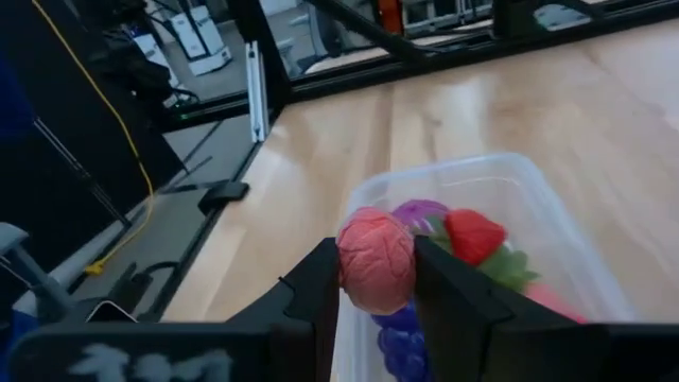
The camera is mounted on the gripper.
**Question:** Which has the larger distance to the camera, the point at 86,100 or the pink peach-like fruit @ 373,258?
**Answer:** point at 86,100

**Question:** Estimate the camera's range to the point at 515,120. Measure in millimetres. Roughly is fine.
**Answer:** 358

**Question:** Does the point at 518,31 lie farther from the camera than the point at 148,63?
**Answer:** no

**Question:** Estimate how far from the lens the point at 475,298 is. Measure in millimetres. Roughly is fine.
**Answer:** 66

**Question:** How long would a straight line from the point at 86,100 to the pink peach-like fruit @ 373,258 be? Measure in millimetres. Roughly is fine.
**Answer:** 2543

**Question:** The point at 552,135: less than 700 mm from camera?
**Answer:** yes

